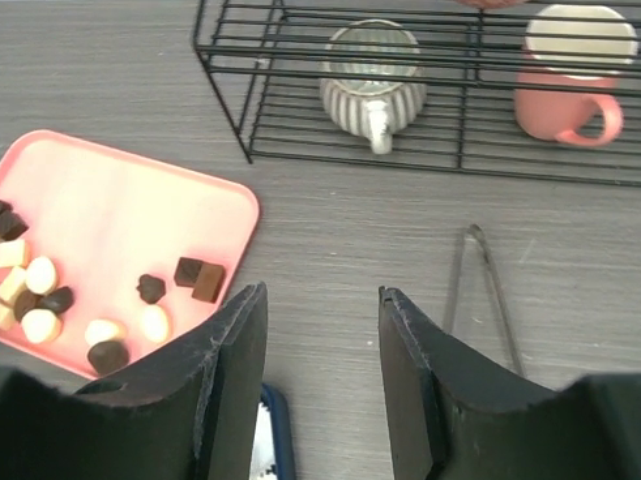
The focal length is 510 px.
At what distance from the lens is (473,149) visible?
1.663ft

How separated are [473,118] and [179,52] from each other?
1.157 feet

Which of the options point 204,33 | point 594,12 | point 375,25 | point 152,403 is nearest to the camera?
point 152,403

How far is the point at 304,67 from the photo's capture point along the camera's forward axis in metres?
0.580

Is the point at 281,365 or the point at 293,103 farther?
the point at 293,103

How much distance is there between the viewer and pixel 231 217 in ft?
1.681

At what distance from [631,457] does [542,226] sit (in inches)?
18.58

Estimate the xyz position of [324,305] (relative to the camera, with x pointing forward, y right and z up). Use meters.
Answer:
(0.467, 0.004, -0.060)

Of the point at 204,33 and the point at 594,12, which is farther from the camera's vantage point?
the point at 204,33

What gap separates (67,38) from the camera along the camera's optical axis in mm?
646

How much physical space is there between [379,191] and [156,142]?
0.253 metres

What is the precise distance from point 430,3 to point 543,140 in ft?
0.738

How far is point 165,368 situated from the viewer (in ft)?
0.271

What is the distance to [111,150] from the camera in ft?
1.821

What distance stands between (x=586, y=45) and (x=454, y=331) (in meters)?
0.261

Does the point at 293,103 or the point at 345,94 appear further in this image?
the point at 293,103

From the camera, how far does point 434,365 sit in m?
0.085

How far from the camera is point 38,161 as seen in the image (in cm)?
57.1

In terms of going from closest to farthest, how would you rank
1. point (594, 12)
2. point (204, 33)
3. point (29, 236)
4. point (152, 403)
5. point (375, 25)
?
point (152, 403) < point (594, 12) < point (375, 25) < point (29, 236) < point (204, 33)

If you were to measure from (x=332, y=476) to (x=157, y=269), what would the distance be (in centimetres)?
25.1

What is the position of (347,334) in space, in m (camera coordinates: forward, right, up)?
(0.454, 0.024, -0.084)

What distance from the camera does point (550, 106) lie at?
0.439 meters

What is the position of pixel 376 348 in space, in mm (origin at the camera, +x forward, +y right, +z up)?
(446, 49, -95)
